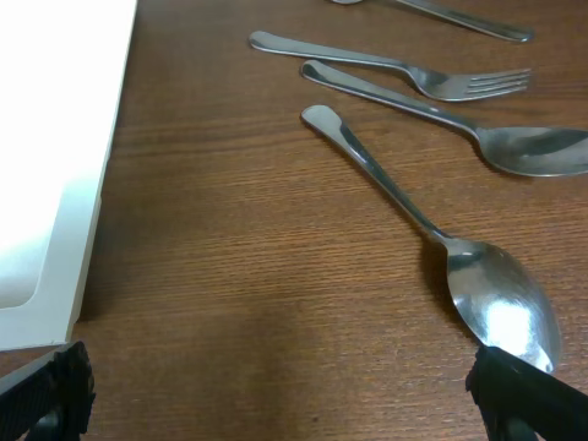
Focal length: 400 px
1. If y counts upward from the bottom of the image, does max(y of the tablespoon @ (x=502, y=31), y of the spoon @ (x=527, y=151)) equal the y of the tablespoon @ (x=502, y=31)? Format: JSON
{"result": "yes"}
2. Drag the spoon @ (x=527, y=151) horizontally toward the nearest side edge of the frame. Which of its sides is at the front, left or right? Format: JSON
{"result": "right"}
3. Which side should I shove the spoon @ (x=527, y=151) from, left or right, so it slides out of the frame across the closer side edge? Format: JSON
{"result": "left"}
